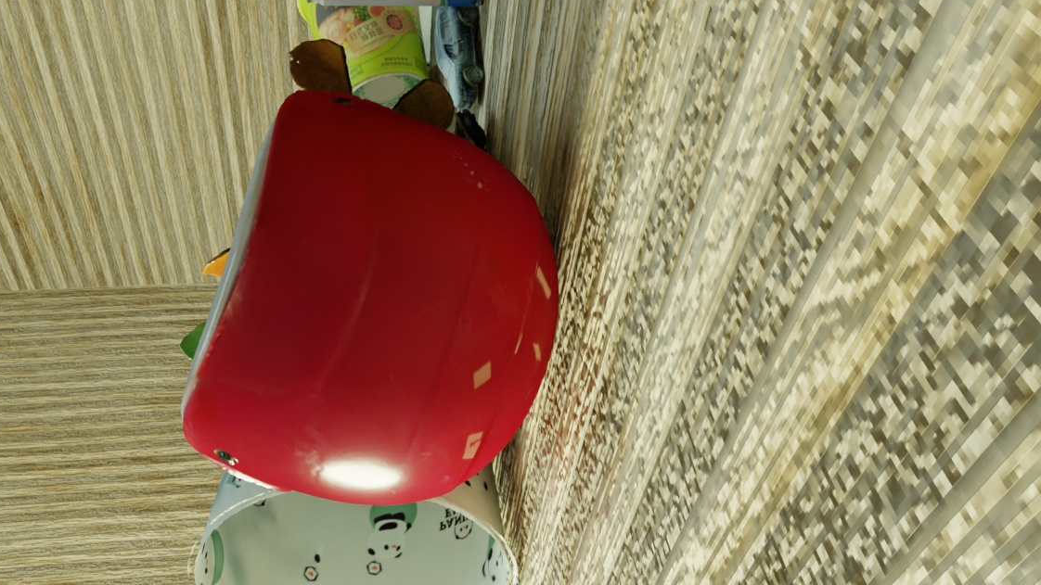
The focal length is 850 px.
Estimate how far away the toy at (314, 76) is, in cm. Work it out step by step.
Endpoints: (180, 346), (450, 104)
Actual size ~ 24.4 cm
Size in pixels = sqrt((450 - 180)**2 + (346 - 104)**2) = 363 px
Depth = focal length * actual size / size in pixels = 850 * 24.4 / 363 = 57.1 cm
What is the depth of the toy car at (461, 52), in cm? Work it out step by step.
Endpoints: (453, 7), (462, 110)
Actual size ~ 8.3 cm
Size in pixels = sqrt((462 - 453)**2 + (110 - 7)**2) = 103 px
Depth = focal length * actual size / size in pixels = 850 * 8.3 / 103 = 68.5 cm
